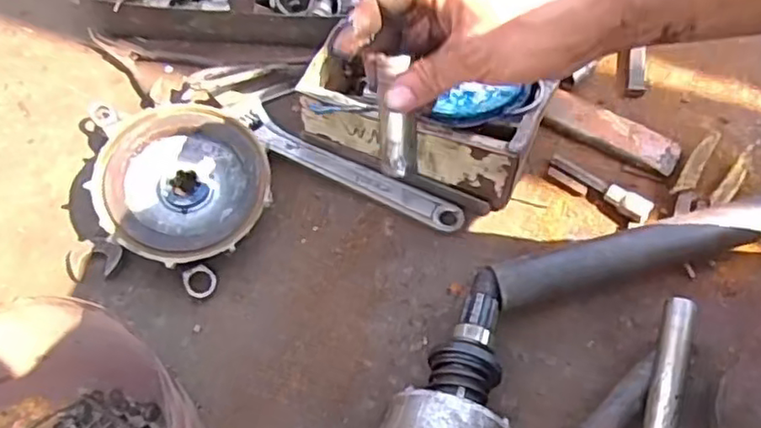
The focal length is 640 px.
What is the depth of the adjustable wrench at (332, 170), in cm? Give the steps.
Opposite edges: (228, 105), (459, 230)
True size across the view ≈ 24.4 cm
Size in the image = √((459 - 228)² + (230 - 105)²) = 263 px
Distance from the camera = focal length · true size / size in the image = 640 · 24.4 / 263 = 59.4 cm
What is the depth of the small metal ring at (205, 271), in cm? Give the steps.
Opposite edges: (182, 281), (217, 281)
True size across the view ≈ 3.0 cm
Size in the image = 217 - 182 = 35 px
Distance from the camera = focal length · true size / size in the image = 640 · 3.0 / 35 = 54.9 cm
